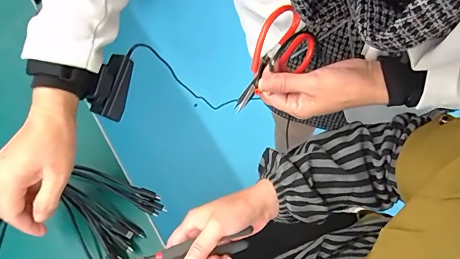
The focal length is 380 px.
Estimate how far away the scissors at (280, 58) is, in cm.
43.2
